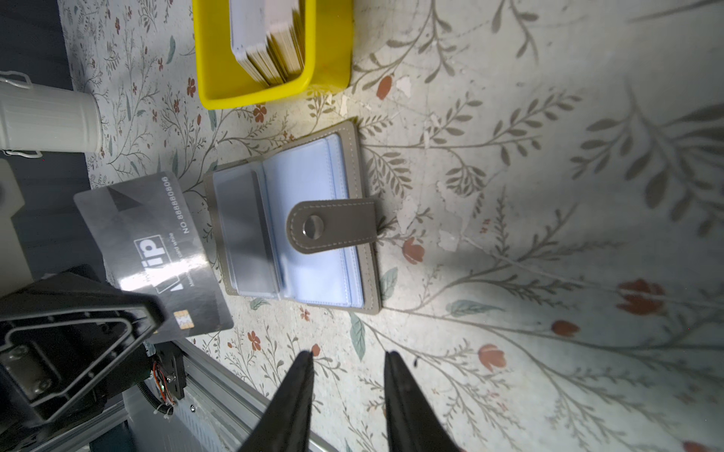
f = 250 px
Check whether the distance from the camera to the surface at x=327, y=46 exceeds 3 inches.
Yes.
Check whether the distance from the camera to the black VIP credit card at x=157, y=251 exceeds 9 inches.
No.
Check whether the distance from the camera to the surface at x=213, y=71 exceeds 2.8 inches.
Yes.
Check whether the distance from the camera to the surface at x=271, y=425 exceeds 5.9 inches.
No.
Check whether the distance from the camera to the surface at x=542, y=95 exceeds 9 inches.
No.
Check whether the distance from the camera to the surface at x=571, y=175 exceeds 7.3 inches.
No.
